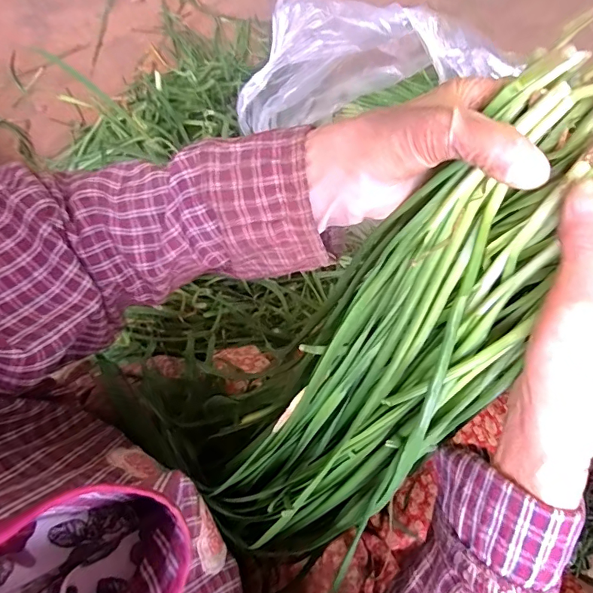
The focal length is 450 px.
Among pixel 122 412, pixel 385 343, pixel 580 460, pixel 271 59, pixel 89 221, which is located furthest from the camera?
pixel 271 59

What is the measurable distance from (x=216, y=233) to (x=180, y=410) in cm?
19.6

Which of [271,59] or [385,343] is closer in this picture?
[385,343]

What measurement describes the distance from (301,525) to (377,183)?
0.781 feet

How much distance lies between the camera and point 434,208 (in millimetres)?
235

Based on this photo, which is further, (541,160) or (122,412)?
(122,412)

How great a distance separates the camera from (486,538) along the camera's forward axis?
0.660 feet

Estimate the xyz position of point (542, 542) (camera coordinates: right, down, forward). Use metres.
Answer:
(0.108, 0.108, 0.184)

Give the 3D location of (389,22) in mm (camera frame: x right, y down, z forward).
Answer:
(121, -347, 565)

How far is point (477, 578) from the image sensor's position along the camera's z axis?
20.1cm

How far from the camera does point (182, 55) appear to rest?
1.034m

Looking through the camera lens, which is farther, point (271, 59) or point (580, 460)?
point (271, 59)

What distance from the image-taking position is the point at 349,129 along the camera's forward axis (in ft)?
0.779

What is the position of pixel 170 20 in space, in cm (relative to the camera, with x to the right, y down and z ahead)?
(-27.3, -62.2, 107.6)

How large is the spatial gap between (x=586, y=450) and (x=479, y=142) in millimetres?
145

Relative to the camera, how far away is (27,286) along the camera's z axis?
0.284m

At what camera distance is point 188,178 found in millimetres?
284

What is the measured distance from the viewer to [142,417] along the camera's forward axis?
400mm

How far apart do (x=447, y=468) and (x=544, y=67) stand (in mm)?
208

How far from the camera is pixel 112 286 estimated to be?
1.078 feet

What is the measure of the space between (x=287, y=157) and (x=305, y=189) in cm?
2.0

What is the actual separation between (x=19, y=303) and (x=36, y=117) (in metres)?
0.911

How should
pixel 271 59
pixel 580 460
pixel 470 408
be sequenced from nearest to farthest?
pixel 580 460
pixel 470 408
pixel 271 59
